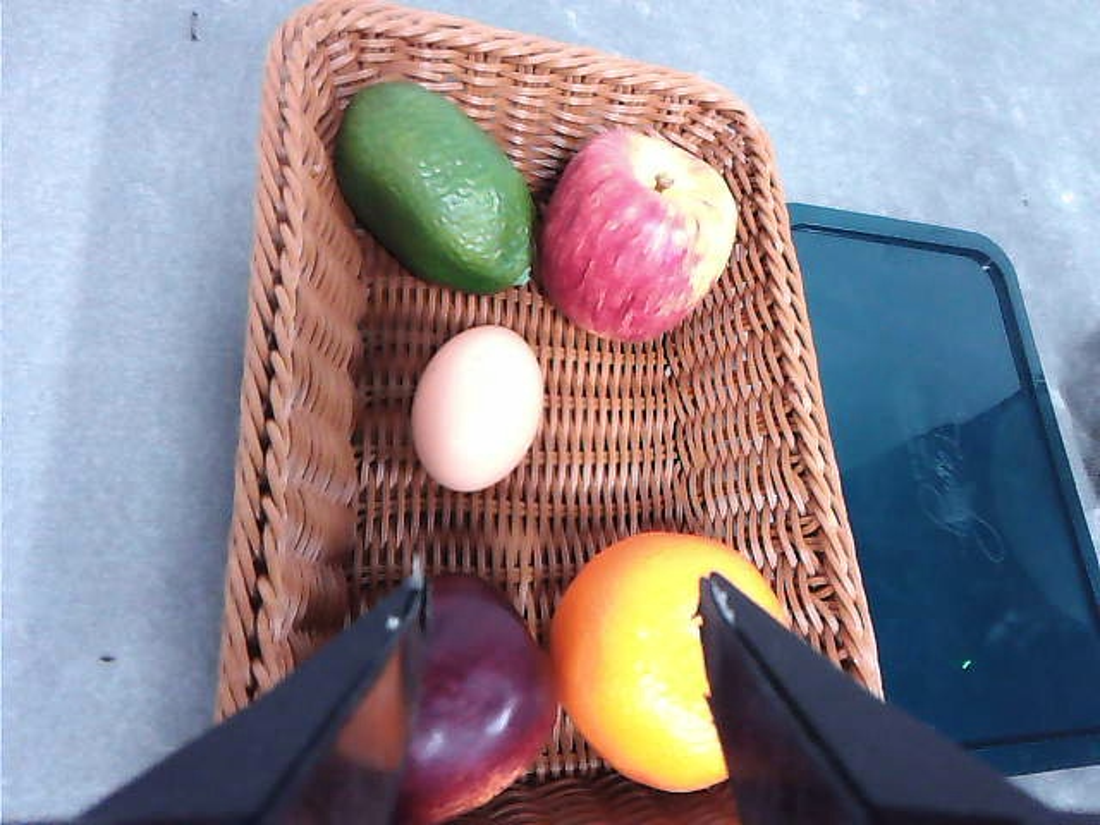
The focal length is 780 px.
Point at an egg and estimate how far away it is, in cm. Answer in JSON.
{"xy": [476, 408], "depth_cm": 25.6}
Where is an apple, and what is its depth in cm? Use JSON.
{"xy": [636, 234], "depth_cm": 27.0}
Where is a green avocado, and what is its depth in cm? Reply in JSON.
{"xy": [433, 188], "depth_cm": 26.8}
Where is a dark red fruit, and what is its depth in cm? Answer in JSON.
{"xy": [478, 696], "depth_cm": 20.5}
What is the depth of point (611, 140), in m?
0.28
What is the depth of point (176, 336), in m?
0.28
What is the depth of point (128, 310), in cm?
28.0
